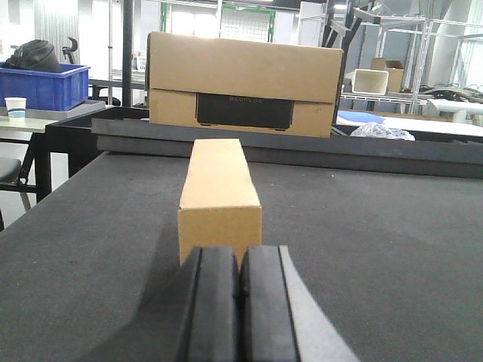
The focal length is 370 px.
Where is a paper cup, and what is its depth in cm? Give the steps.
Pixel: (15, 108)
Edges: (15, 97), (15, 120)
Apparent size = 120 - 97 = 23 px
True size ≈ 8.7 cm
Depth = focal length · true size / apparent size = 370 · 8.7 / 23 = 140.0 cm
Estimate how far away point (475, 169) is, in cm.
97.6
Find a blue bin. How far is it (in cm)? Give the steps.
Pixel: (41, 84)
Edges: (43, 109), (44, 71)
Apparent size = √((44 - 43)² + (109 - 71)²) = 38 px
True size ≈ 15.5 cm
Depth = focal length · true size / apparent size = 370 · 15.5 / 38 = 150.9 cm
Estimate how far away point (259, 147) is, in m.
0.949
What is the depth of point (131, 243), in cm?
50.0
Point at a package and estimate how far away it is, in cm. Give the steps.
Pixel: (220, 189)
Edges: (179, 202), (259, 202)
Apparent size = 259 - 179 = 80 px
True size ≈ 5.4 cm
Depth = focal length · true size / apparent size = 370 · 5.4 / 80 = 25.0 cm
